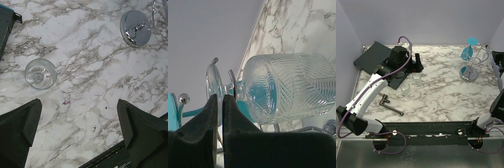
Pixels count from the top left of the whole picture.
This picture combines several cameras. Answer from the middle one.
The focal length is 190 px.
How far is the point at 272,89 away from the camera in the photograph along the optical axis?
0.579 ft

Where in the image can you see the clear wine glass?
(291, 88)

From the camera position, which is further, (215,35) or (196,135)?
(215,35)

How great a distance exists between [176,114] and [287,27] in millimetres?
300

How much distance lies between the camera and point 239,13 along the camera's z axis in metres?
0.470

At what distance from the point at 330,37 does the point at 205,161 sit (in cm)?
32.4

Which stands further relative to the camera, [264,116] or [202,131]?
[264,116]

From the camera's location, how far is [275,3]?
1.434 feet

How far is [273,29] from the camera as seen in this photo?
0.453 m

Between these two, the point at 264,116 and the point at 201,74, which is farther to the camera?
the point at 201,74

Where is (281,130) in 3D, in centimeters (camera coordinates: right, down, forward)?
(7.0, 11.2, 46.4)

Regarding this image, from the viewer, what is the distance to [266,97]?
0.176m

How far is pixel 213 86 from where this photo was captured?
0.547 ft

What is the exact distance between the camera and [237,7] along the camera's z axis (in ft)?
1.489

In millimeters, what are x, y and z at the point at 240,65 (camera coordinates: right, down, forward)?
(-38, -62, 600)

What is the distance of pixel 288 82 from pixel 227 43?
1.205 ft

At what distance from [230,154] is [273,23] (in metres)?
0.448

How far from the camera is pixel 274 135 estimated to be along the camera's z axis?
0.034 meters
